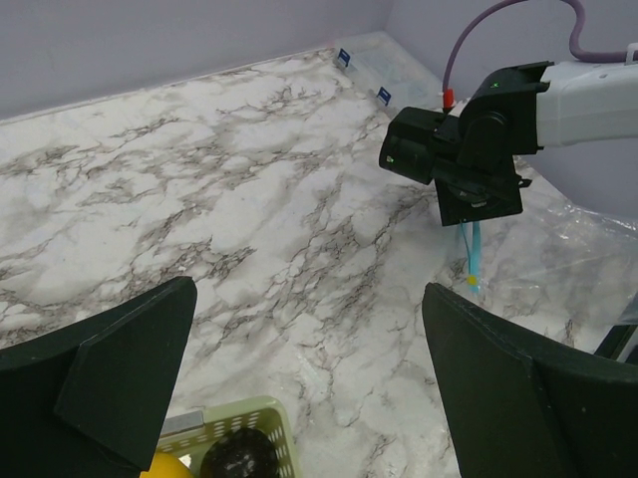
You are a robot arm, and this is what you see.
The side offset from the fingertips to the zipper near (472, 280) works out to 21 centimeters to the right.
